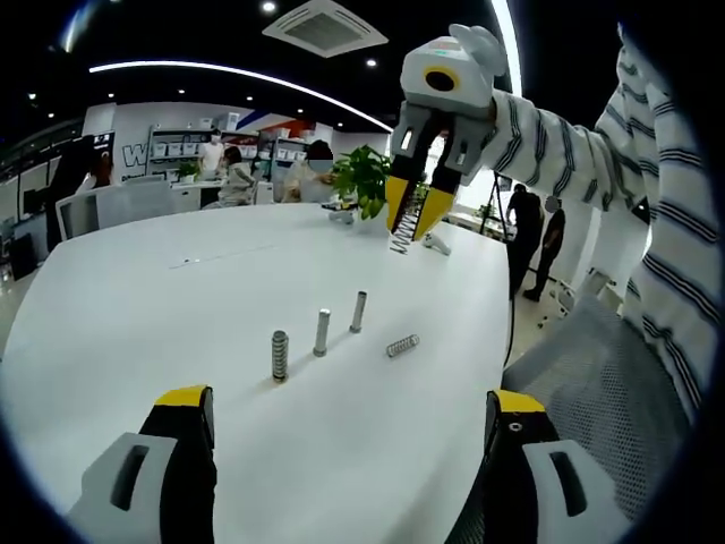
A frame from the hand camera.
In this image, the depth of the loose spring @ (x=402, y=345) is roughly 29.7 centimeters.
From where the picture was taken, the spot at (x=172, y=235) is about 55.2 centimeters away.
Along the optical axis, the spot at (x=534, y=307) is offset behind the spot at (x=421, y=351) by 235.4 centimeters.
Between the spot at (x=322, y=363) and the loose spring @ (x=402, y=345), the distance is 10.6 centimeters.
A string stretched from the spot at (x=290, y=402) to the spot at (x=421, y=351) would measure 18.5 centimeters.
